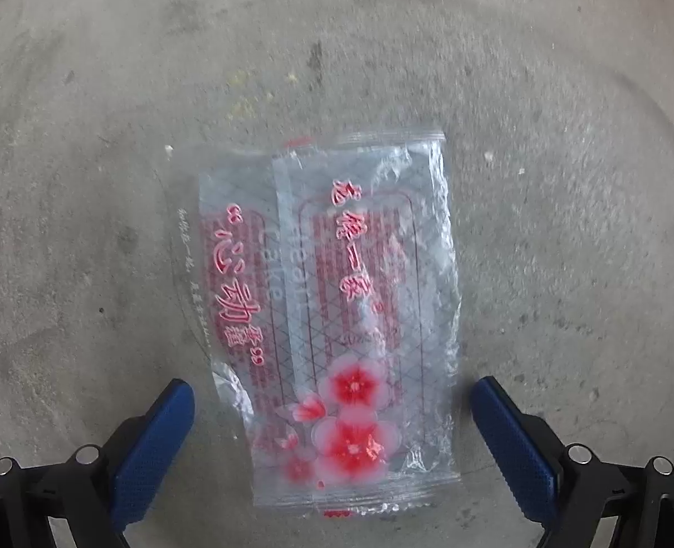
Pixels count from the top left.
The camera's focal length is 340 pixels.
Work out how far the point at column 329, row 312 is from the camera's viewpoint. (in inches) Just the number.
3.7
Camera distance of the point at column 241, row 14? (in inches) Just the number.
4.2
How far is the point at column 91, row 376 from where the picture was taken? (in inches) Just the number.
4.2
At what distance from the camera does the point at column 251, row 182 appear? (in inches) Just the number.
3.9
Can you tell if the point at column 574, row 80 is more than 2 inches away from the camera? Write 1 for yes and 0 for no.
1
